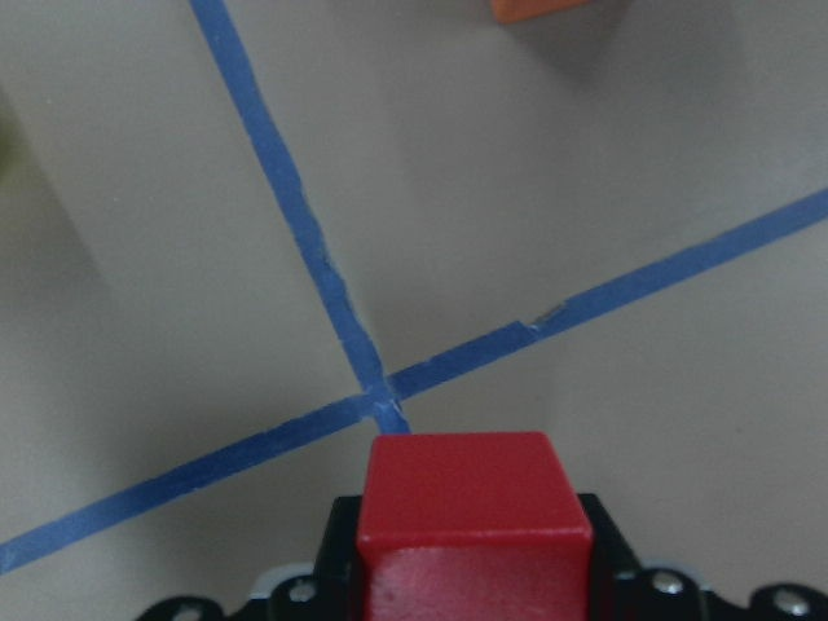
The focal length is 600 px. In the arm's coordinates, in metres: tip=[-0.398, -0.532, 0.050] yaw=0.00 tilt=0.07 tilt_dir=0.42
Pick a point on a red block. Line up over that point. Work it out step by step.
Red block: at (471, 518)
Where the gripper would land: (464, 528)
Offset right in the image ≈ -0.002 m
Offset up in the image ≈ 0.014 m
Image right, in the arm's axes = (cos(yaw), sin(yaw)) = (cos(0.00), sin(0.00)) = (1.000, 0.000)
Image up, in the arm's axes = (-sin(yaw), cos(yaw)) = (0.000, 1.000)
Move = offset right * image right + offset up * image up = -0.002 * (1.000, 0.000) + 0.014 * (0.000, 1.000) = (-0.002, 0.014) m
Goal = tip + move = (-0.398, -0.532) + (-0.002, 0.014) = (-0.400, -0.518) m
Distance to move = sqrt((-0.002)^2 + 0.014^2) = 0.014 m
Lined up before moving (within 0.02 m)? 0.014 < 0.02, so yes
